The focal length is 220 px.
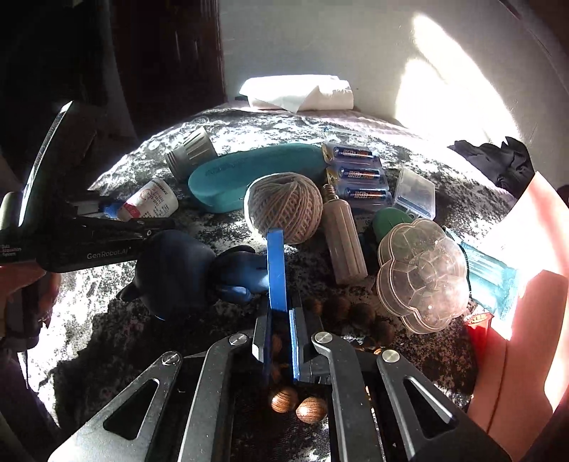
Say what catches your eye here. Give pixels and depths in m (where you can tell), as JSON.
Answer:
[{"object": "ribbed bulb-like cylinder", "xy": [343, 238], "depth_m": 0.180}, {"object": "orange-red container", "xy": [479, 334]}, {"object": "green lid", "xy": [389, 220], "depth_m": 0.198}, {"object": "twine ball", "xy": [284, 206], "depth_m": 0.165}, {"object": "small clear case", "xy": [416, 193]}, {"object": "clear flower-shaped box", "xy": [423, 273]}]

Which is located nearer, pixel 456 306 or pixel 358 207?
pixel 456 306

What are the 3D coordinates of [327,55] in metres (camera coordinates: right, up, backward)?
(0.134, 0.516, -0.434)

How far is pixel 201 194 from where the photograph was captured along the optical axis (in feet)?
0.671

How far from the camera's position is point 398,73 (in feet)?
1.241

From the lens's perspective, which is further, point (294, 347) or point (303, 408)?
point (303, 408)

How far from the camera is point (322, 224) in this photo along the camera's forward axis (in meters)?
0.195

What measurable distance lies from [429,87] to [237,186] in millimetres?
569

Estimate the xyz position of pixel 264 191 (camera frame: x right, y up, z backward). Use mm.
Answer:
(-12, 40, -172)

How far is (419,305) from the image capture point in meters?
0.145

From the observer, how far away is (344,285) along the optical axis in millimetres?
178

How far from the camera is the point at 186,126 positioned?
1.295 feet

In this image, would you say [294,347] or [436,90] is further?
[436,90]

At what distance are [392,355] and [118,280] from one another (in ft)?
0.757

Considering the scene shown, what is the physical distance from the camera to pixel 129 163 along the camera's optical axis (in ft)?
1.025

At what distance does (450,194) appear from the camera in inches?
10.14

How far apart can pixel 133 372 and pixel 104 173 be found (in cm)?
37.4

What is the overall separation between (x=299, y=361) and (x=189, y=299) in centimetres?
7.5
